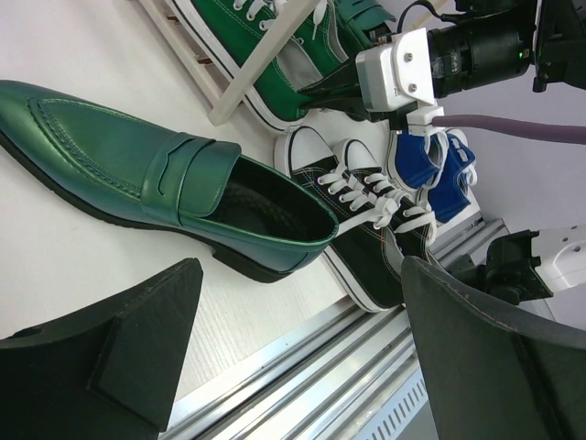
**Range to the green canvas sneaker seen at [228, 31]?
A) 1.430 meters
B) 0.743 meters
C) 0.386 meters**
C)

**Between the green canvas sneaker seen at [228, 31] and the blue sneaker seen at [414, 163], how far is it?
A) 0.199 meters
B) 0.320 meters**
B)

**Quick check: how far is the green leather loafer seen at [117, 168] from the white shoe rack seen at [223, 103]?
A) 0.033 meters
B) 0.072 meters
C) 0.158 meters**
C)

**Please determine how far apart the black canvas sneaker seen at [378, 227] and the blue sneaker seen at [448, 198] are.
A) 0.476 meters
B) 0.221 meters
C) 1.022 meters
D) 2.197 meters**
B)

